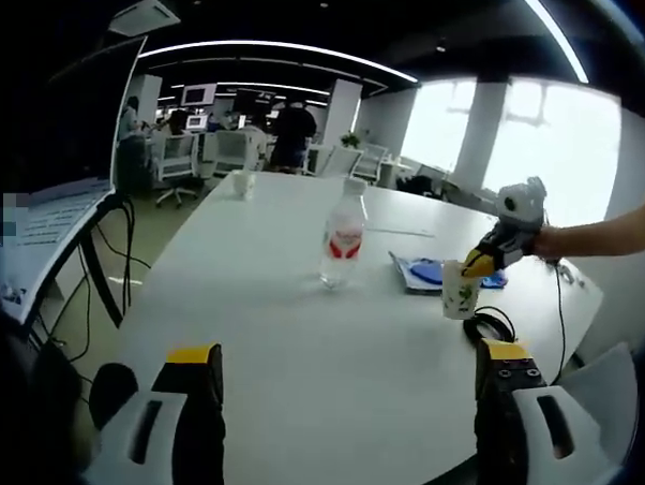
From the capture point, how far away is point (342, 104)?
4953 mm

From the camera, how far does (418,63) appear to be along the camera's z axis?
308.4 cm

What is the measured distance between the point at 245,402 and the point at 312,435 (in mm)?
72

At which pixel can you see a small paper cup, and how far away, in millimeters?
[459,298], 286 millimeters

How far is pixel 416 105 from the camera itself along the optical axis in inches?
151.07

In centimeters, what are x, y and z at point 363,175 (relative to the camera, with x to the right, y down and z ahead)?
(63.3, -105.0, 339.8)

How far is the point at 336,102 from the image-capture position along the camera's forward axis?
4906mm

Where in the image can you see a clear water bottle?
[342, 243]

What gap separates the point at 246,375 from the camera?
20.4 cm

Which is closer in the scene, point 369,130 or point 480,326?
point 480,326

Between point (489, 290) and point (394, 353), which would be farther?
point (489, 290)

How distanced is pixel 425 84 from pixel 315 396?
520.7cm

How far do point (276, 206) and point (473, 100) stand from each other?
3677mm

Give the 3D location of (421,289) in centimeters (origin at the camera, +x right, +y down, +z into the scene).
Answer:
(18.2, 8.6, 38.4)

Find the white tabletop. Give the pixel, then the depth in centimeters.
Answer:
[299,351], 24.6 centimeters

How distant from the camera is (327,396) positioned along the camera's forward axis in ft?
0.65

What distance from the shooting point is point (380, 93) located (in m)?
5.04

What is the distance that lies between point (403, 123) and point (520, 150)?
2.91 metres

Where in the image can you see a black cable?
(490, 323)

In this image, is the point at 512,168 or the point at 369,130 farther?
the point at 369,130

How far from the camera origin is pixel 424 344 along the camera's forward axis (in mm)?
276
